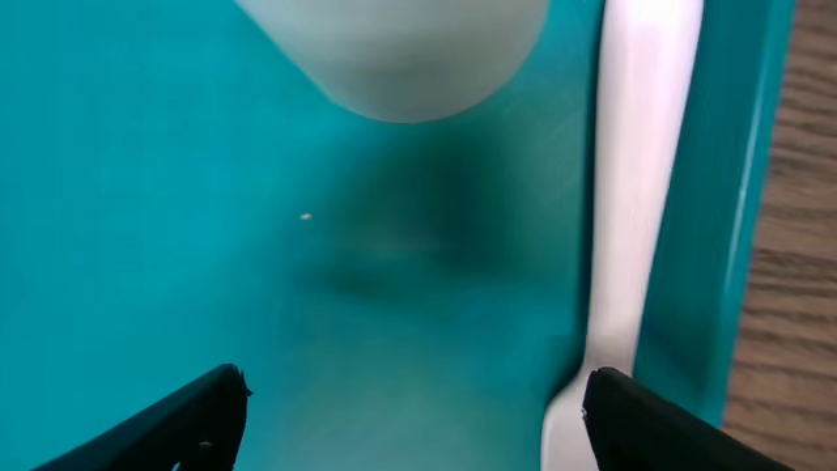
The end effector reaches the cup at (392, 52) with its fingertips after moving 6mm left, 68mm up and 54mm forward.
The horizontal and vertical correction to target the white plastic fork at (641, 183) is 56mm right and 39mm up.
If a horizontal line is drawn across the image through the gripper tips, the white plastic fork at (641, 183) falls above it.
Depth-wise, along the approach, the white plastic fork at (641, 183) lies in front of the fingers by 28mm.
